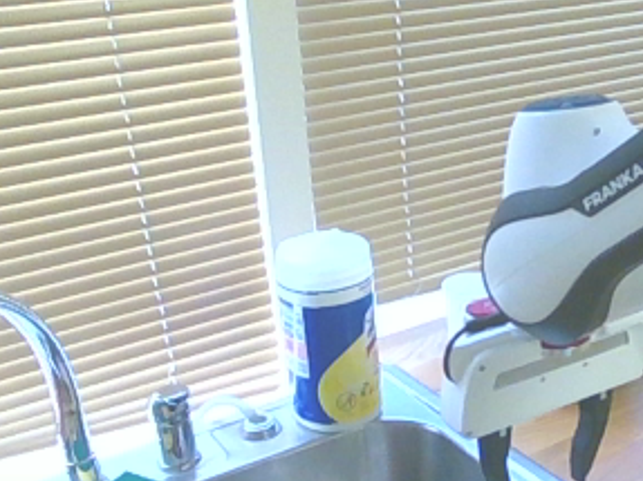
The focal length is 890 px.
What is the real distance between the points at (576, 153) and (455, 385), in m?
0.198
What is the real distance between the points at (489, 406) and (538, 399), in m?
0.050
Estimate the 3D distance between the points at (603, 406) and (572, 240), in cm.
30.3
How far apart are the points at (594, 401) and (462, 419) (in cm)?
14.6
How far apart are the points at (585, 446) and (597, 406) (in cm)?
4.1
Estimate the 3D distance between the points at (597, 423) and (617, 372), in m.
0.053
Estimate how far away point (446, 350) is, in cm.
67.8
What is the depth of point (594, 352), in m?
0.742
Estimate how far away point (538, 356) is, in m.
0.711
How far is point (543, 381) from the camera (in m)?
0.719
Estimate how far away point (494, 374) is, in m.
0.693
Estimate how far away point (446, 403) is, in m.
0.703
